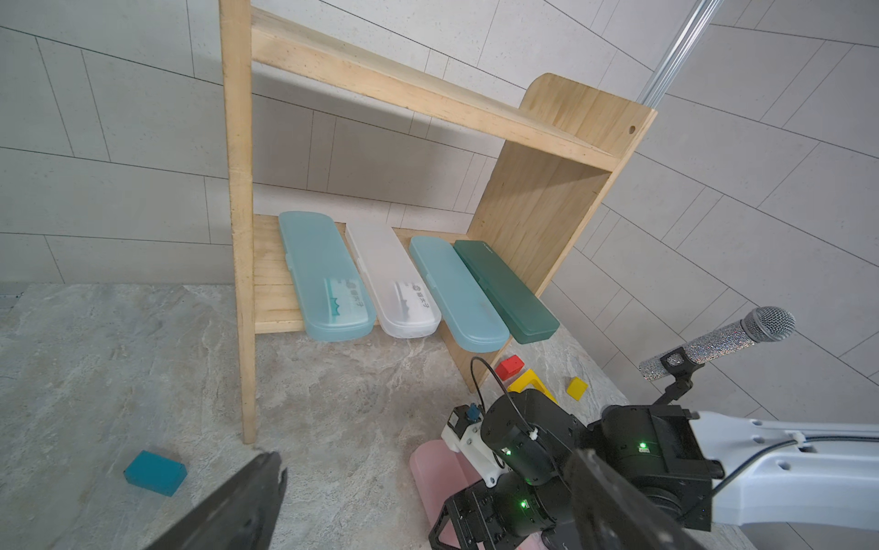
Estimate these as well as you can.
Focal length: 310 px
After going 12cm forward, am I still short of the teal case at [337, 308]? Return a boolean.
True
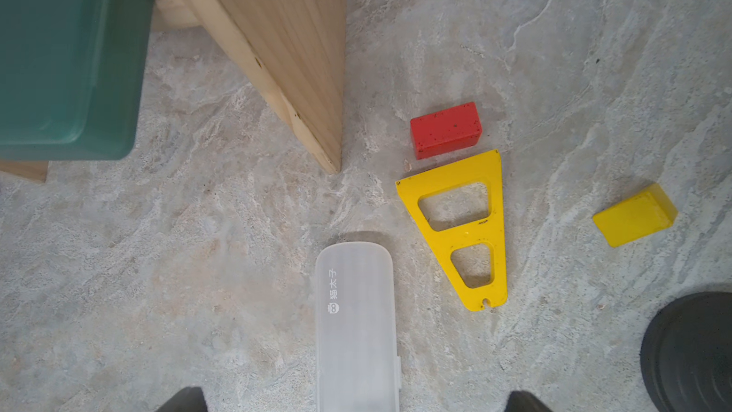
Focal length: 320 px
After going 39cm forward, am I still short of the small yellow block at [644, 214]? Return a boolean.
False
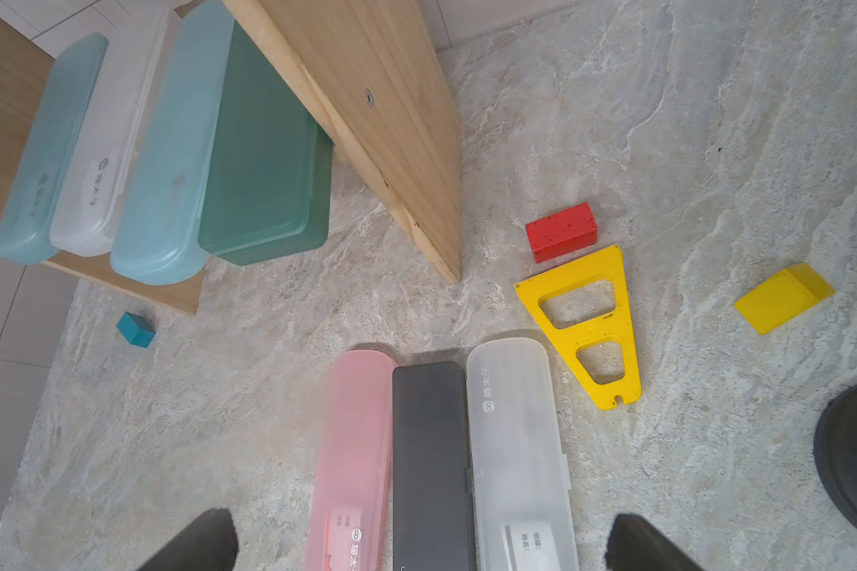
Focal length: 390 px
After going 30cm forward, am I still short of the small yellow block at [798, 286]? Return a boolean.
False
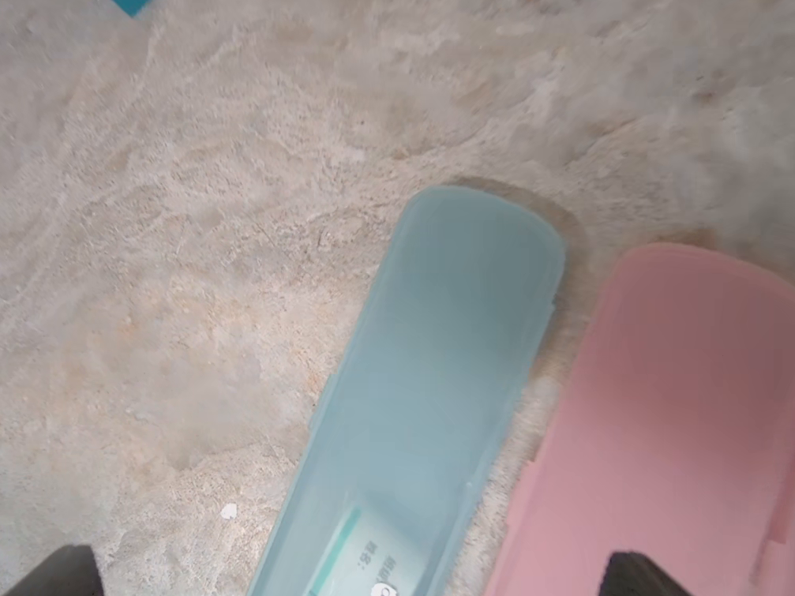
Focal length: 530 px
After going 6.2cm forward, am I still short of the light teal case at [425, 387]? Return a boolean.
True
